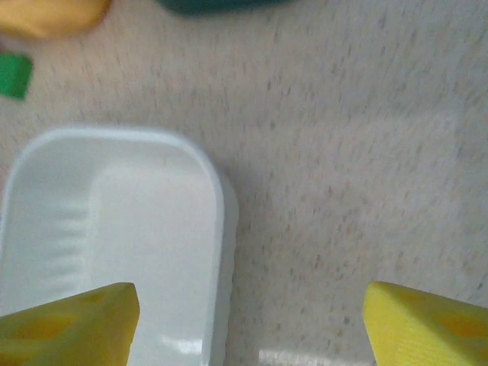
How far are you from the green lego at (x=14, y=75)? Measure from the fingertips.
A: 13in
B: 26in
A

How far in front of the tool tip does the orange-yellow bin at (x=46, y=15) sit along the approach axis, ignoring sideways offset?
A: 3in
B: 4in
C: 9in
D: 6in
C

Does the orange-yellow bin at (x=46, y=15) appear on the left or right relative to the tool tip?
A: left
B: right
A

